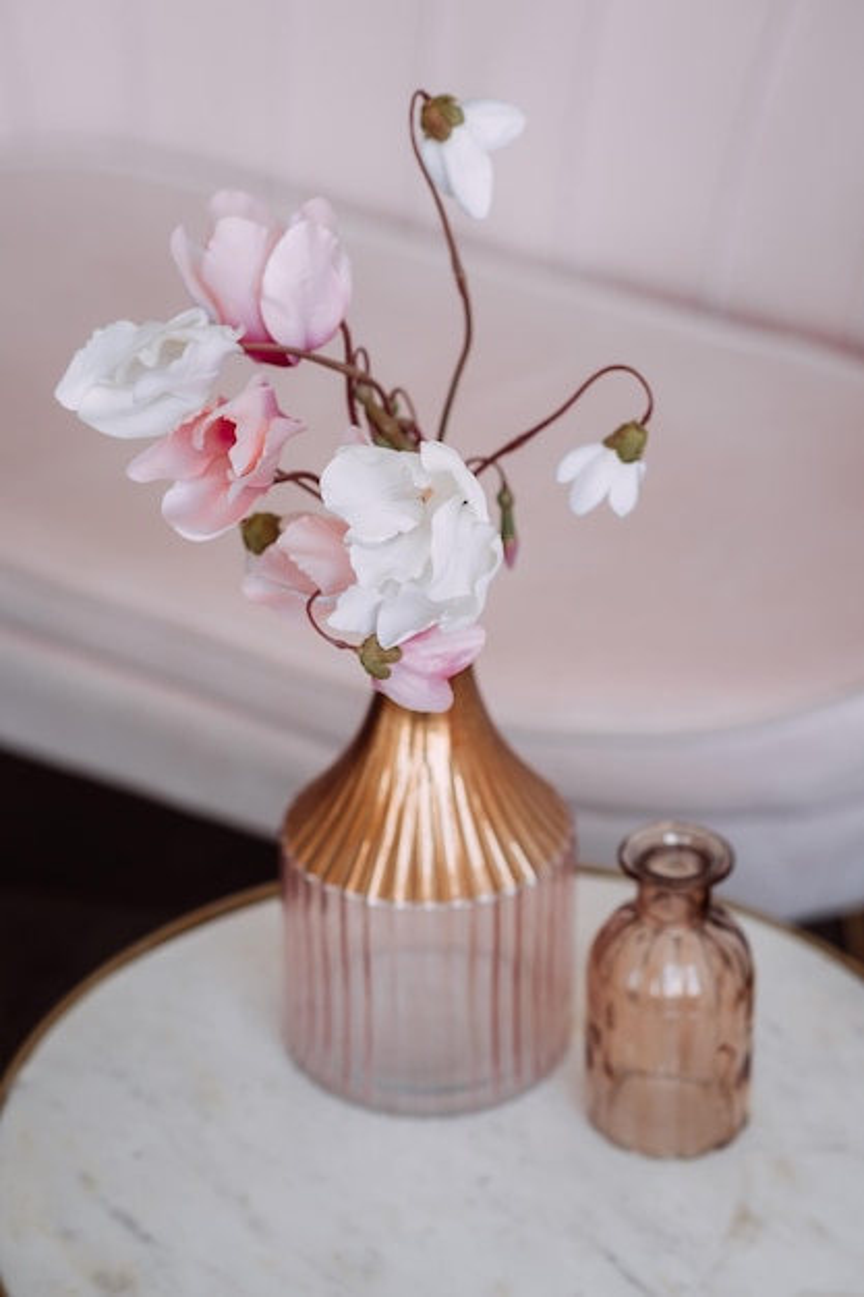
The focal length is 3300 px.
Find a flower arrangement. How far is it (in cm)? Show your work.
Position in the image: (384, 465)
Endpoints: (214, 195), (467, 664)
Apparent size = sqrt((467 - 214)**2 + (664 - 195)**2) = 533 px
True size ~ 19.4 cm
Depth = focal length * true size / apparent size = 3300 * 19.4 / 533 = 120.1 cm
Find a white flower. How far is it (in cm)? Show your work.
Position in the image: (411, 539)
Endpoints: (394, 450), (425, 628)
Apparent size = sqrt((425 - 394)**2 + (628 - 450)**2) = 181 px
True size ~ 6.3 cm
Depth = focal length * true size / apparent size = 3300 * 6.3 / 181 = 114.9 cm
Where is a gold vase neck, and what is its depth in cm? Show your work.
Position in the image: (427, 809)
Endpoints: (286, 817), (562, 802)
Apparent size = sqrt((562 - 286)**2 + (817 - 802)**2) = 276 px
True size ~ 11.1 cm
Depth = focal length * true size / apparent size = 3300 * 11.1 / 276 = 132.7 cm
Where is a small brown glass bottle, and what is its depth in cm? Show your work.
Position in the image: (670, 1003)
Endpoints: (666, 1157), (674, 825)
Apparent size = sqrt((674 - 666)**2 + (1157 - 825)**2) = 332 px
True size ~ 13.3 cm
Depth = focal length * true size / apparent size = 3300 * 13.3 / 332 = 132.2 cm
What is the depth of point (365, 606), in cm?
116.4
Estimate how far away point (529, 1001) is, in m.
1.360
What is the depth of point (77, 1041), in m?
1.400
